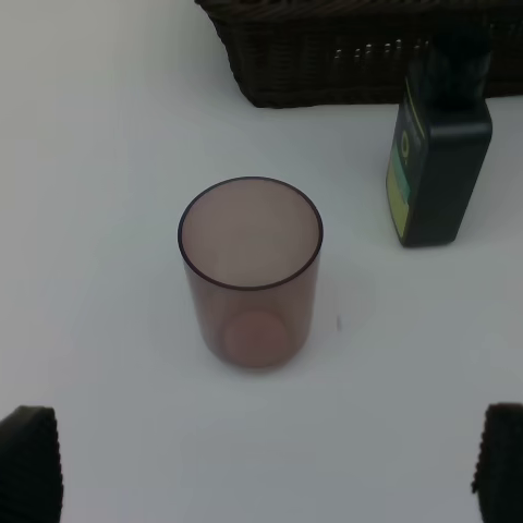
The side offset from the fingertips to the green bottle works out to 96 millimeters to the right.
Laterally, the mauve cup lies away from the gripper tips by 2 millimeters to the left.
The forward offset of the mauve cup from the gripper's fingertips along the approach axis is 246 millimeters.
